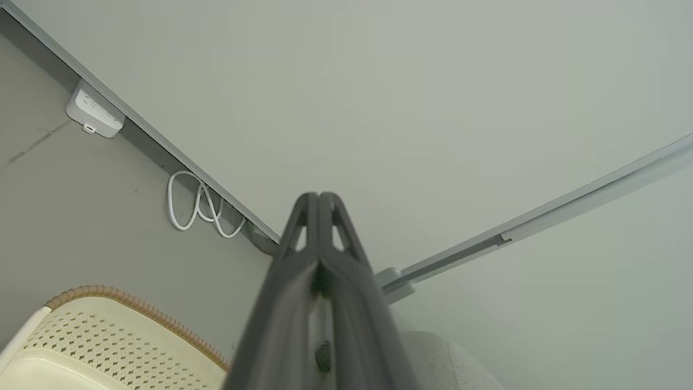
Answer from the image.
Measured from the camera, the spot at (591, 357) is 1190 mm away.
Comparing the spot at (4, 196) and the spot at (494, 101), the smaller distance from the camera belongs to the spot at (4, 196).
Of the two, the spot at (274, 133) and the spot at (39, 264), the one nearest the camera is the spot at (39, 264).
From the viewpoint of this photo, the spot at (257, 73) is 609 mm away.
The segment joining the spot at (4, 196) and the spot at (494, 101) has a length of 782 mm.
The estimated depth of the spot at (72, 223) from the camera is 534 mm.
